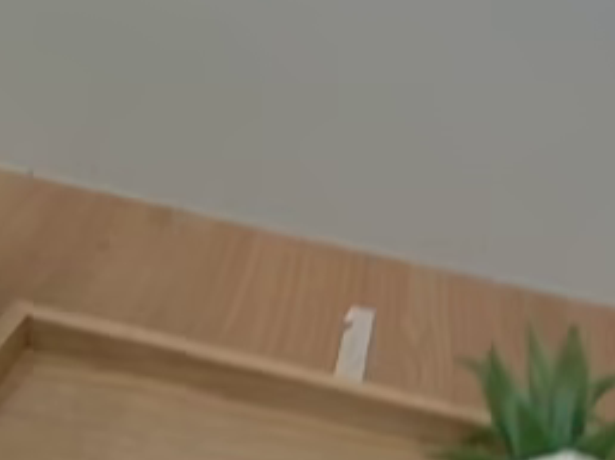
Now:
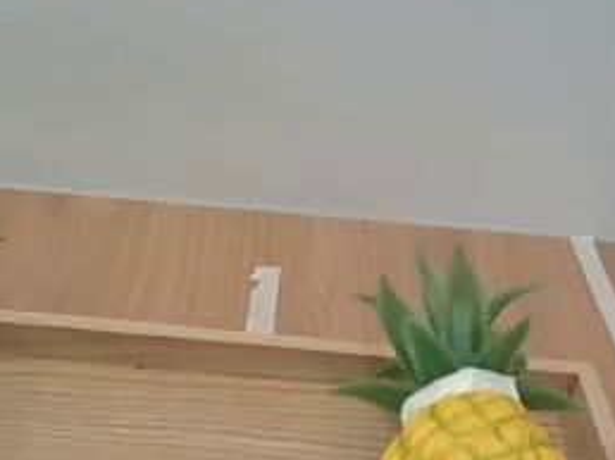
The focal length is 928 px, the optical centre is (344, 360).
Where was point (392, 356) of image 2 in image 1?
[485, 423]
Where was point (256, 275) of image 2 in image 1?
[350, 316]
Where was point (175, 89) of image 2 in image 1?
[294, 121]
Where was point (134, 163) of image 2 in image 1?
[242, 187]
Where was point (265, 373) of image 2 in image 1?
[353, 420]
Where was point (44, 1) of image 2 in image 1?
[181, 20]
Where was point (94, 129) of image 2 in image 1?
[208, 150]
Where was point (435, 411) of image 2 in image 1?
out of view
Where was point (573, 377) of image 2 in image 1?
out of view
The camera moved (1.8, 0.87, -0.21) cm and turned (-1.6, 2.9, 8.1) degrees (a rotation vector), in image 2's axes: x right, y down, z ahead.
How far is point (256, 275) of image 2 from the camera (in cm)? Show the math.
Match in image 1: (350, 316)
Lens distortion: small
With the camera's turn undone = (350, 316) rotated by (1.6, -2.9, -8.1) degrees = (295, 293)
Disparity in x = 295 − 256 = 39 px
Pixels from centre = 295 − 344 = -49 px
Depth = (focal length × move right − pixels from centre × move ahead) ÷ disparity = (928 × 1.8 − (-49) × (-0.21)) ÷ 39 = (1670.4 − 10.29) ÷ 39 = 1660.11 ÷ 39 = 42.6 cm
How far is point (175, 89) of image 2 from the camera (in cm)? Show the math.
Match in image 1: (294, 121)
Lens distortion: small
With the camera's turn undone = (294, 121) rotated by (1.6, -2.9, -8.1) degrees = (211, 105)
Disparity in x = 211 − 175 = 36 px
Pixels from centre = 211 − 344 = -133 px
Depth = (focal length × move right − pixels from centre × move ahead) ÷ disparity = (928 × 1.8 − (-133) × (-0.21)) ÷ 36 = (1670.4 − 27.93) ÷ 36 = 1642.47 ÷ 36 = 45.6 cm
